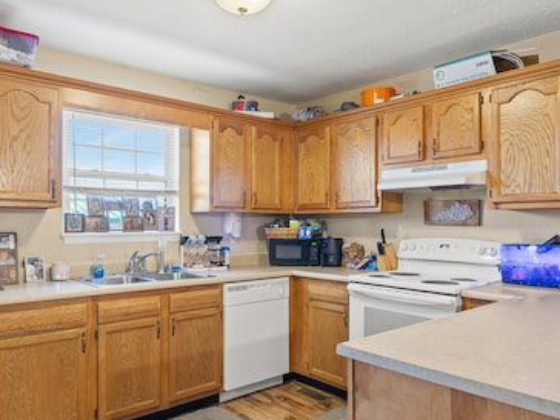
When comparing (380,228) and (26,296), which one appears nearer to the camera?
(26,296)

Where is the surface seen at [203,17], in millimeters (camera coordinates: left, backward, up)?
(434, -2570, 1076)

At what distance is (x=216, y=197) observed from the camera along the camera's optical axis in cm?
350

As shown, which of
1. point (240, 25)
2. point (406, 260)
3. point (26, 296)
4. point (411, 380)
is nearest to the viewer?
point (411, 380)

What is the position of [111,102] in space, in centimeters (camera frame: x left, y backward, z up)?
(111, -295, 70)

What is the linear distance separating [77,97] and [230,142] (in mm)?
1202

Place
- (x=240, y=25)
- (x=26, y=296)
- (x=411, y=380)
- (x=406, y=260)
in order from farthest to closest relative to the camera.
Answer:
1. (x=406, y=260)
2. (x=240, y=25)
3. (x=26, y=296)
4. (x=411, y=380)

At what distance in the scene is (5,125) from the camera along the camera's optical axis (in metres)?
2.47

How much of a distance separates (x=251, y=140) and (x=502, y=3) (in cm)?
195

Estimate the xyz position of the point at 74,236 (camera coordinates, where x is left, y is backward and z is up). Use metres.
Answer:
(1.42, -3.03, -0.18)

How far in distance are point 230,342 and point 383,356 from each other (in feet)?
7.10

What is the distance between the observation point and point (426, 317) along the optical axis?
104 inches

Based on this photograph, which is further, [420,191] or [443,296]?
[420,191]

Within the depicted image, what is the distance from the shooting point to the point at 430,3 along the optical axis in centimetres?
248

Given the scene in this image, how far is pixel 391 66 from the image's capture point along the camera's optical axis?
136 inches

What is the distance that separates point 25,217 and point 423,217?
2.80m

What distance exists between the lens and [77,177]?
3138 millimetres

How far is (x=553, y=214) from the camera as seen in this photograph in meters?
2.84

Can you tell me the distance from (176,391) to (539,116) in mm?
2756

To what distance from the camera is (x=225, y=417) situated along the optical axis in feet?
9.42

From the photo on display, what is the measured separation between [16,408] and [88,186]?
1529mm

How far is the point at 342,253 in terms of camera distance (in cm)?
389

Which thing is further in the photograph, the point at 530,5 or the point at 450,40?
the point at 450,40
